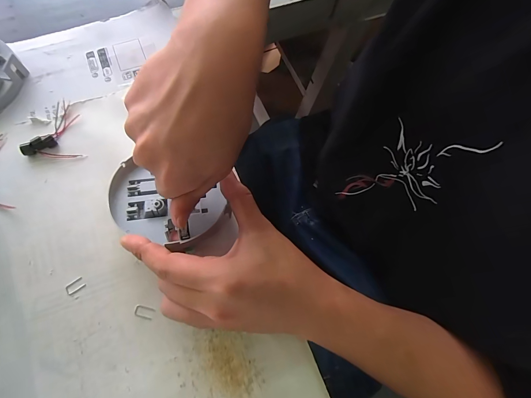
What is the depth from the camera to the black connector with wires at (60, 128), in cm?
29.4
